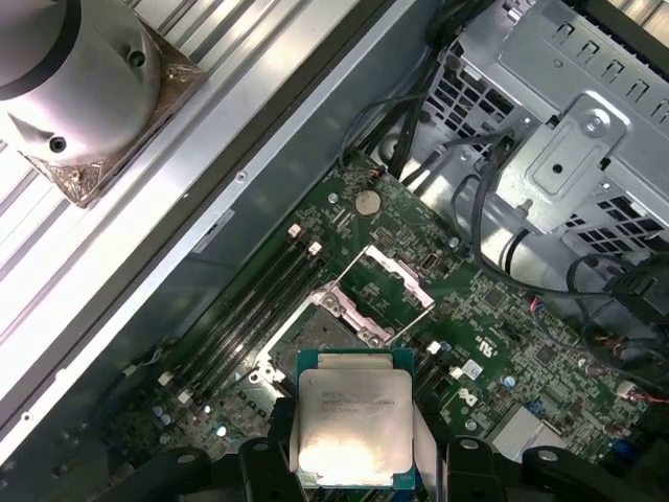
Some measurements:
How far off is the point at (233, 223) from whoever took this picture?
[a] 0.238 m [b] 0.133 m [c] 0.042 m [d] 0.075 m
[a] 0.238 m
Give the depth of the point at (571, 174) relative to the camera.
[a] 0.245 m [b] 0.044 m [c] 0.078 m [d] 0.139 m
[a] 0.245 m
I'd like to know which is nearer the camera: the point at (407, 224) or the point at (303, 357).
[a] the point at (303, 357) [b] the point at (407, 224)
[a] the point at (303, 357)
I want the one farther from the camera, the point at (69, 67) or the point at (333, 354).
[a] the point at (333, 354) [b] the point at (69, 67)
[b] the point at (69, 67)
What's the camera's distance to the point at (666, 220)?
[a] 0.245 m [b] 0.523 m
[a] 0.245 m
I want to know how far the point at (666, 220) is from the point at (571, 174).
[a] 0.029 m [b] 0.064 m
[b] 0.064 m
